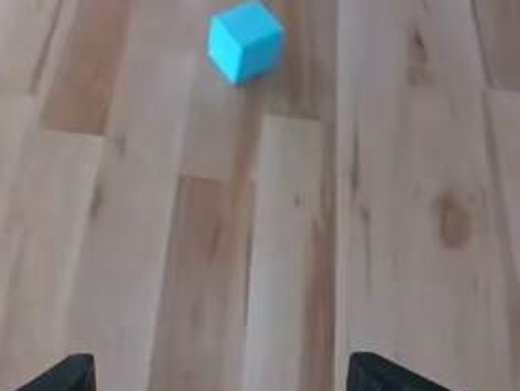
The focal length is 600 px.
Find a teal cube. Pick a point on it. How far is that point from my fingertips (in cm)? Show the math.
Where the fingertips would meet: pixel (231, 385), depth ≈ 11.0 cm
Teal cube: pixel (245, 37), depth ≈ 34.1 cm
Ahead = object depth - fingertip depth = 34.1 - 11.0 = 23.1 cm
Right of the fingertips ≈ 2.9 cm
Down from the fingertips ≈ -15.7 cm
Total distance = √(ahead² + right² + down²) = √(23.1² + 2.9² + (-15.7)²) = 28.1 cm
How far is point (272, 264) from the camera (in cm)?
31.4
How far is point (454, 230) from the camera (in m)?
0.328
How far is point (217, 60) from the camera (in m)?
0.365
